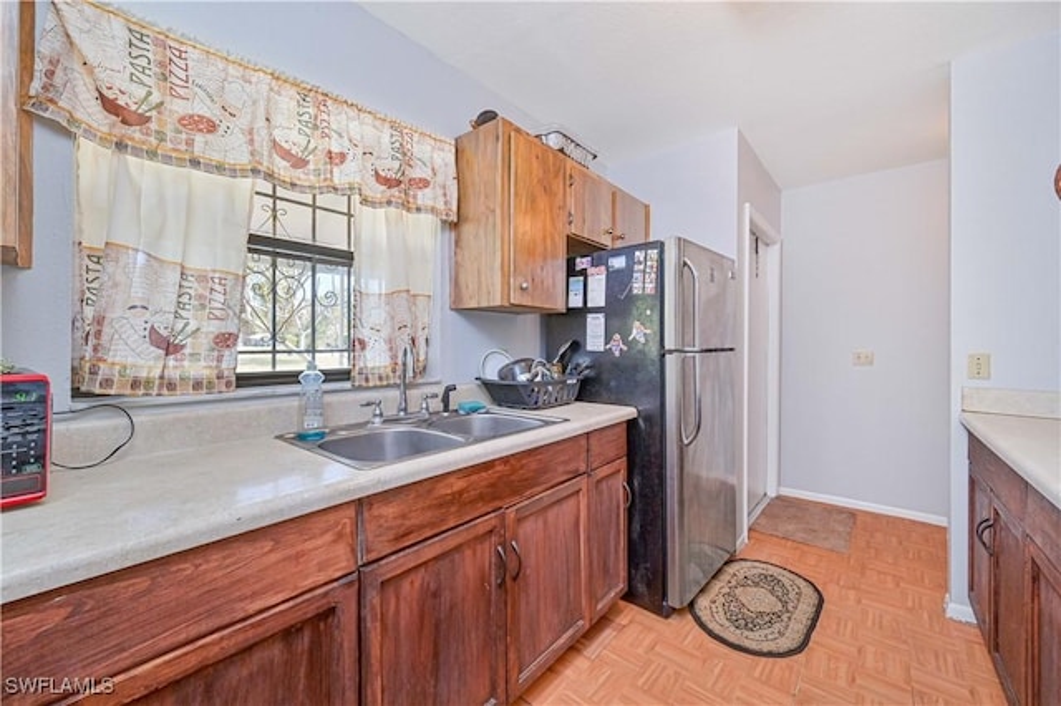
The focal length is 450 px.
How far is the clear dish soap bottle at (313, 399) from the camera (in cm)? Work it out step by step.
Opposite edges: (312, 357), (312, 440)
True span ≈ 27.7 cm
Span in pixels = 440 - 357 = 83 px
Distance from the camera = focal length * true span / span in pixels = 450 * 27.7 / 83 = 150.2 cm
